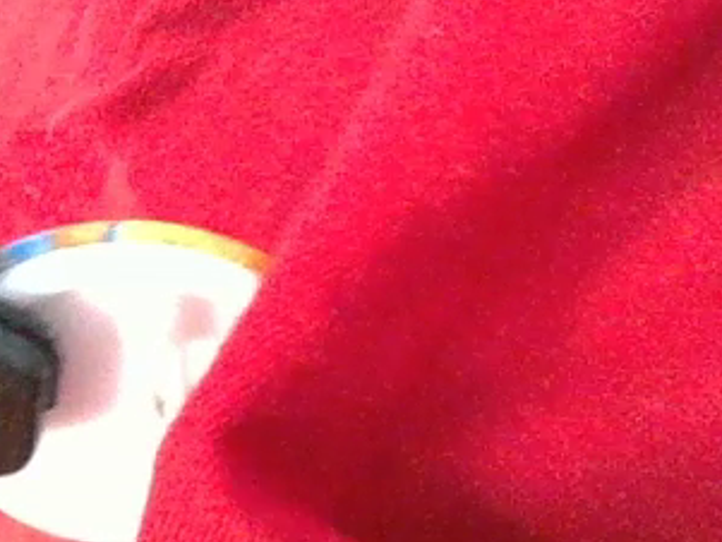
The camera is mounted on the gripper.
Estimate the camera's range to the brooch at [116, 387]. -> 3.6in
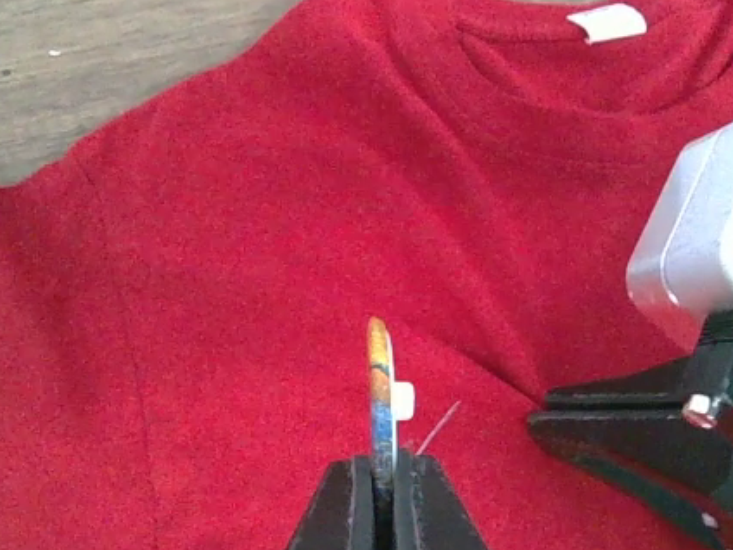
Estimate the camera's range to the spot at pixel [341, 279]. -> 9.3in
